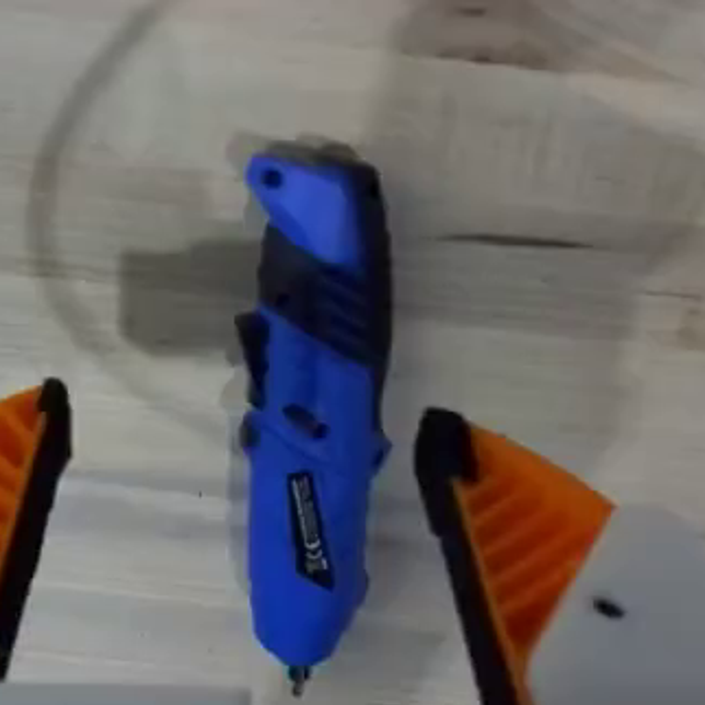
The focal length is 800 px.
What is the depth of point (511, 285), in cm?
29.7
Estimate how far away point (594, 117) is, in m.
0.273
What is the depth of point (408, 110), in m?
0.275
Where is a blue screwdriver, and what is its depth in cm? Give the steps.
Pixel: (316, 329)
Endpoints: (244, 422), (379, 422)
Size in pixels = 379 - 244 = 135 px
True size ≈ 4.8 cm
Depth = focal length * true size / size in pixels = 800 * 4.8 / 135 = 28.4 cm
